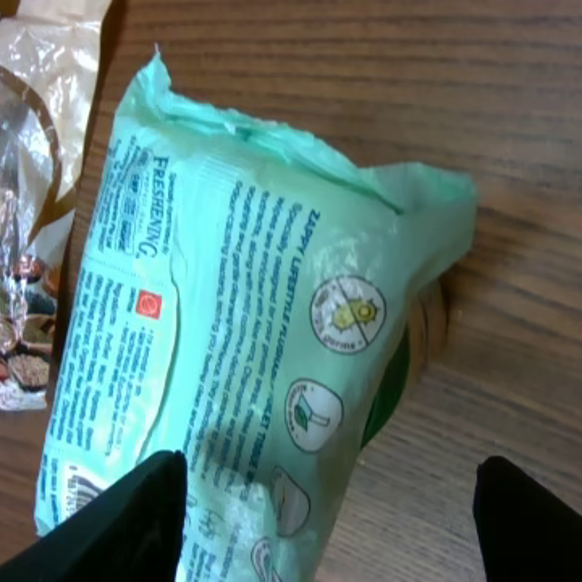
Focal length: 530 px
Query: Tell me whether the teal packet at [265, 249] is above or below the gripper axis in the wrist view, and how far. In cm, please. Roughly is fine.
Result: 4 up
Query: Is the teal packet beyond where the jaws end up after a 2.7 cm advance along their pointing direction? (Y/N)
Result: N
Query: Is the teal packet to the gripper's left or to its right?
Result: left
